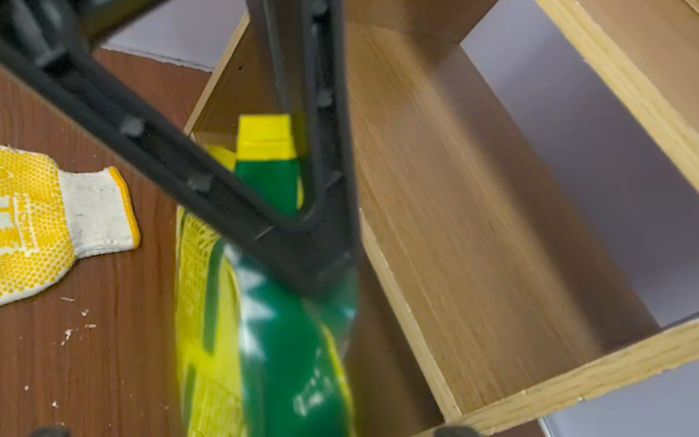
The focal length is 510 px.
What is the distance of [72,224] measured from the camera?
38.6 cm

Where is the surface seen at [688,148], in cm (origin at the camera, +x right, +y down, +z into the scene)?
(10.8, -2.4, 20.2)

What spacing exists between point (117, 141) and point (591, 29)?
19.6cm

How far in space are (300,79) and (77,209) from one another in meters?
0.370

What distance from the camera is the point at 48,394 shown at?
0.324m

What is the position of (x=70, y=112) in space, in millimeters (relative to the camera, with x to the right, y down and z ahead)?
(-46, -16, 75)

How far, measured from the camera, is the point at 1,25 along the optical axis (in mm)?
65

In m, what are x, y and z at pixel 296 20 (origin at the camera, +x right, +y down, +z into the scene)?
(-0.010, -0.035, 0.095)

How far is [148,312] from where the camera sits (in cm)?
40.6

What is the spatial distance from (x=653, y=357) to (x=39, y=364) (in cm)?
34.3

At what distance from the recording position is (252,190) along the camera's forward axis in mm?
101

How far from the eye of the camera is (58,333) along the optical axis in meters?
0.348

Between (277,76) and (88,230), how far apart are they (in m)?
0.355

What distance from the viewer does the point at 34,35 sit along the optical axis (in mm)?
68

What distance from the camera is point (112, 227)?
16.05 inches

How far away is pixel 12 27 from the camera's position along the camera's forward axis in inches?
2.61
